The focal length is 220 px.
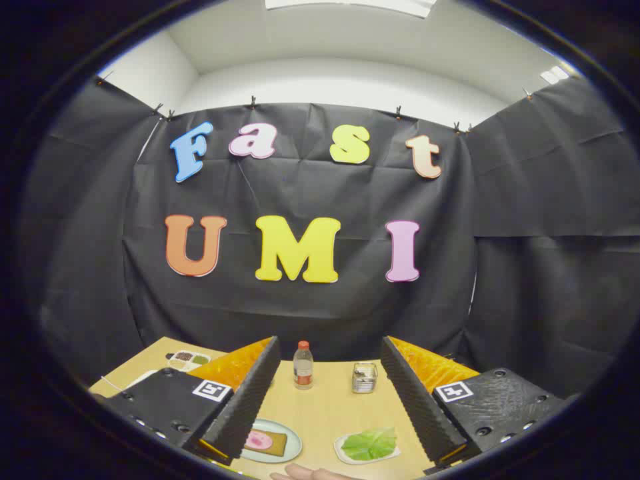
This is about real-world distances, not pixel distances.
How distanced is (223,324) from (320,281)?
519 millimetres

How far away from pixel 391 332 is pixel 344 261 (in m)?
0.475

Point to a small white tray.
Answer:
(340, 451)

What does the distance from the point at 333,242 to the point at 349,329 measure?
466 millimetres

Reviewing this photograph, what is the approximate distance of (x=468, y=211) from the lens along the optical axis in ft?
2.928

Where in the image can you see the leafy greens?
(370, 445)

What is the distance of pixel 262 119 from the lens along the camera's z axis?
914 mm

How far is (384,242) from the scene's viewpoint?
0.918m

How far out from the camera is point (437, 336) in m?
0.887

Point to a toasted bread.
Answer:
(275, 445)

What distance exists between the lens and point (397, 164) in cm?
93.3

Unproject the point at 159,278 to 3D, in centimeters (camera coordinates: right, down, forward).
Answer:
(-78.0, 20.2, 79.4)

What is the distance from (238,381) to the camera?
0.079m

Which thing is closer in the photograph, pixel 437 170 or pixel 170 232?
pixel 170 232

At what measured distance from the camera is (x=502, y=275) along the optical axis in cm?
68.2

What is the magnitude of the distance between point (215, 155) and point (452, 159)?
1224 mm

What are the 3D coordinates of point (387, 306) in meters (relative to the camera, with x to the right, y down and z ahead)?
(0.305, 0.351, 0.913)

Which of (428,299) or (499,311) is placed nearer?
(499,311)

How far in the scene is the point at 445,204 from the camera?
2.983ft

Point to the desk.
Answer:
(330, 406)
